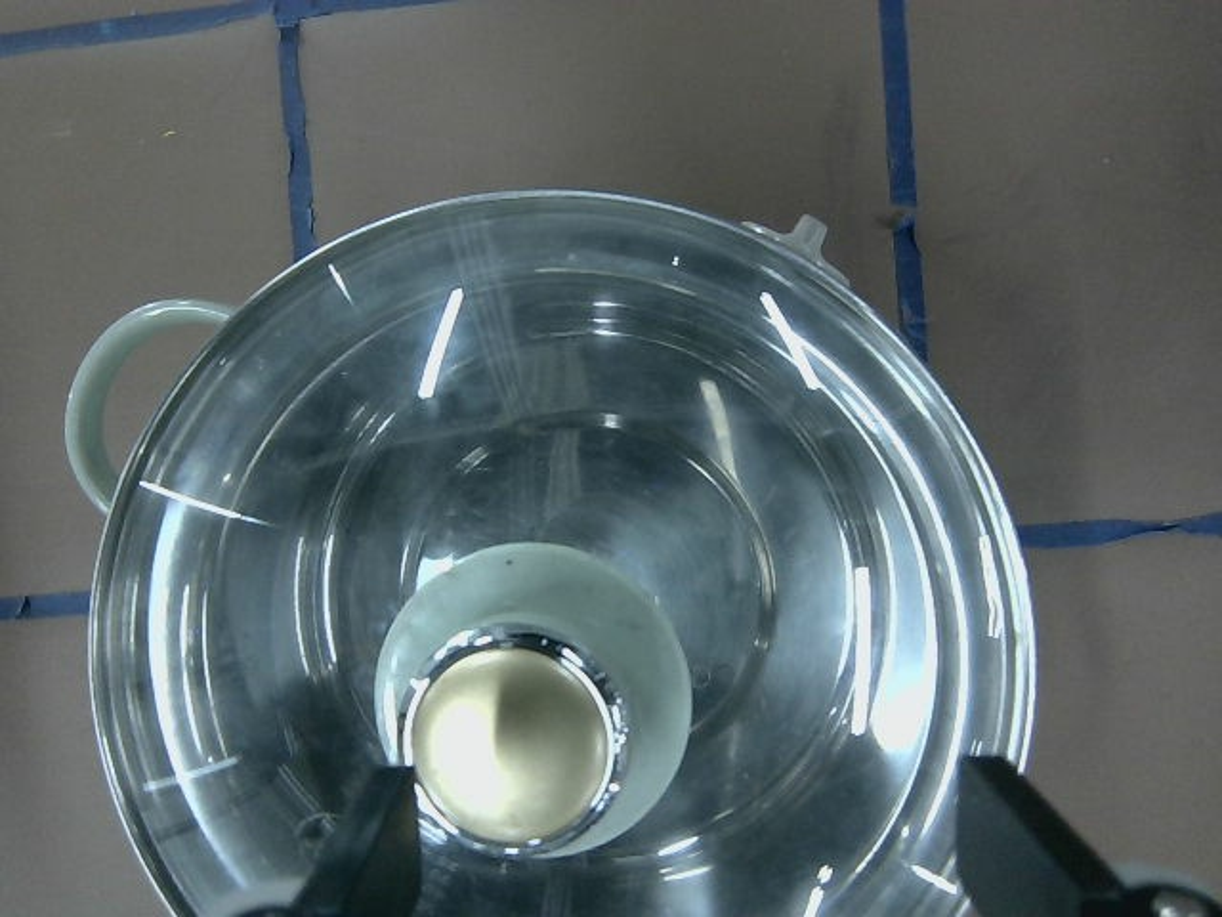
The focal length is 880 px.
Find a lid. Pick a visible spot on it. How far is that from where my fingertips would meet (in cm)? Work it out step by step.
Where the fingertips would meet: at (682, 784), depth: about 16.0 cm
Lid: at (631, 383), depth: about 28.8 cm
Forward = object depth - fingertip depth = 28.8 - 16.0 = 12.8 cm
Right of the fingertips: about -0.8 cm
Down from the fingertips: about -8.3 cm
Straight-line distance = sqrt(forward^2 + right^2 + down^2) = sqrt(12.8^2 + (-0.8)^2 + (-8.3)^2) = 15.3 cm
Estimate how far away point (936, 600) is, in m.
0.232
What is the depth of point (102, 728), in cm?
22.7
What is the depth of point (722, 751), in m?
0.299
